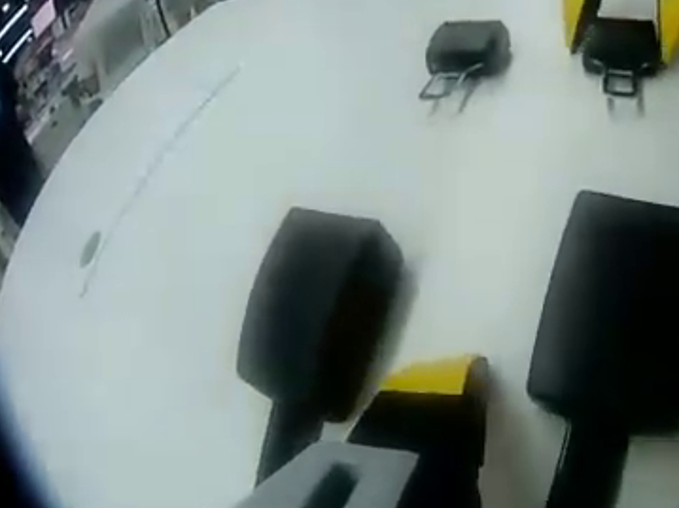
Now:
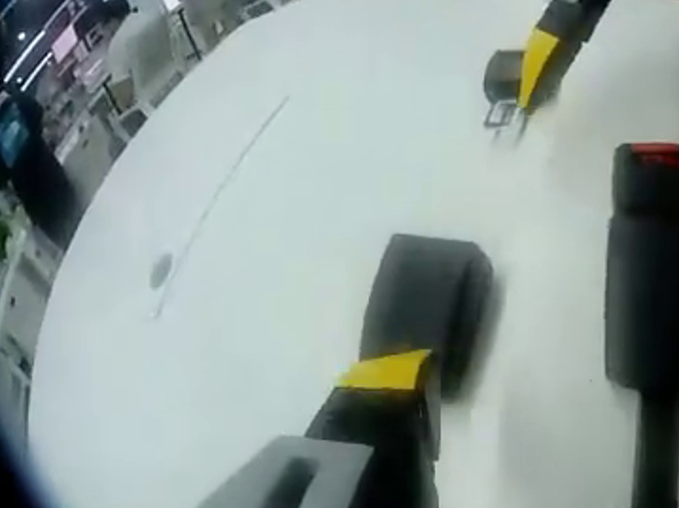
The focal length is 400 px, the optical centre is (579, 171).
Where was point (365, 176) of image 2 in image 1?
[290, 149]
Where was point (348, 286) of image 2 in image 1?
[253, 267]
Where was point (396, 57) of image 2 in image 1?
[346, 33]
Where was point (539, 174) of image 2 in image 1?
[475, 151]
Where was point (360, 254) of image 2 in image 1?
[270, 232]
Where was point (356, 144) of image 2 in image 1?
[288, 117]
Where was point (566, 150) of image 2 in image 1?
[509, 125]
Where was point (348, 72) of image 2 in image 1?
[297, 48]
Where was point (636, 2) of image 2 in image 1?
out of view
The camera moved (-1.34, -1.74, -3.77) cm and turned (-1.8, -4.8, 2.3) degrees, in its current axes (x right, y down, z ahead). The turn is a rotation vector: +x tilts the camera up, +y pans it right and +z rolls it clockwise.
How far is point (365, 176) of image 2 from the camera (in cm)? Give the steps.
Match in image 1: (290, 149)
Lens distortion: too large to triangulate
Depth by eye ≈ 26.0 cm
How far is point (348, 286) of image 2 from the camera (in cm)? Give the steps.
Match in image 1: (253, 267)
Lens distortion: too large to triangulate
Depth by eye ≈ 19.8 cm
